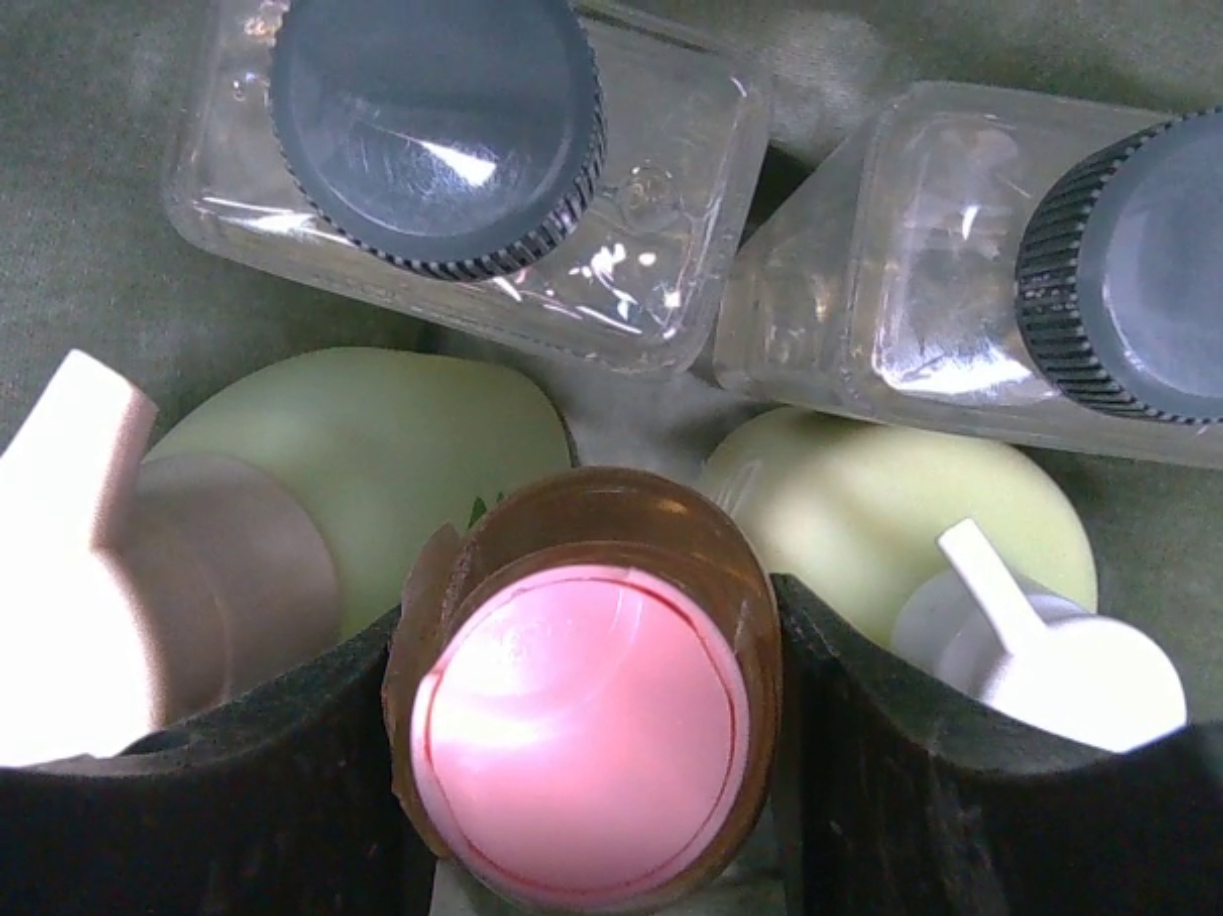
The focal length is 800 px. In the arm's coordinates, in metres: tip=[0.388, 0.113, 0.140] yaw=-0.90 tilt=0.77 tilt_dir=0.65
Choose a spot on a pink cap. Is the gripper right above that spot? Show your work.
Pink cap: pixel (582, 697)
Going straight down, the gripper lands at: (613, 585)
Error right in the image: about -0.003 m
Error up in the image: about 0.005 m, after correcting for the viewing angle (in raw pixels, the point is below the landing spot)
Image right, in the arm's axes = (cos(yaw), sin(yaw)) = (cos(-0.90), sin(-0.90)) = (0.622, -0.783)
Image up, in the arm's axes = (-sin(yaw), cos(yaw)) = (0.783, 0.622)
Move = error right * image right + error up * image up = -0.003 * (0.622, -0.783) + 0.005 * (0.783, 0.622) = (0.002, 0.005) m
New position = tip + move = (0.388, 0.113) + (0.002, 0.005) = (0.390, 0.118) m
Length of the move = sqrt(0.002^2 + 0.005^2) = 0.005 m
Lined up (within 0.02 m)? 0.005 < 0.02, so yes
